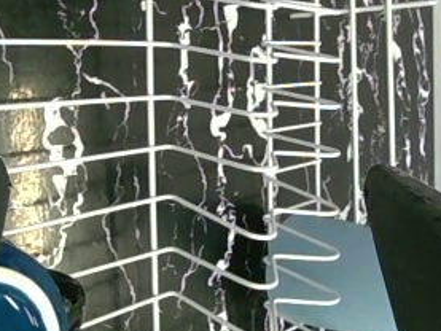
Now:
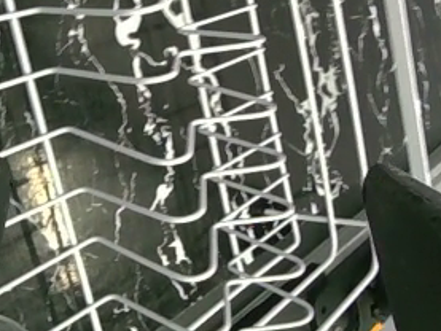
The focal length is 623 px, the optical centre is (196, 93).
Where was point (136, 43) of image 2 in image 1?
[223, 136]
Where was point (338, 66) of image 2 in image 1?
hidden
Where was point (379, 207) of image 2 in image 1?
on the gripper
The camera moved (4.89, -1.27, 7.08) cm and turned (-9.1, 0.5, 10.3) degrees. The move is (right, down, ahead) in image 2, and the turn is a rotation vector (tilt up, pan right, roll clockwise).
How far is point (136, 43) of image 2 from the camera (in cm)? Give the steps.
Match in image 1: (223, 136)
Lens distortion: small
With the camera's turn undone = (223, 136) rotated by (9.1, -0.5, -10.3) degrees = (216, 32)
Parallax in x = 216 - 136 = 80 px
Pixels from centre = 216 - 196 = 20 px
Depth = (focal length * move right - pixels from centre * move ahead) / parallax = (623 * 4.89 - 20 * 7.08) / 80 = (3046.47 - 141.6) / 80 = 2904.87 / 80 = 36.3 cm
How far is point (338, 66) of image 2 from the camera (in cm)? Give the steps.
Match in image 1: hidden, so can't triangulate
Depth by eye: about 51.8 cm
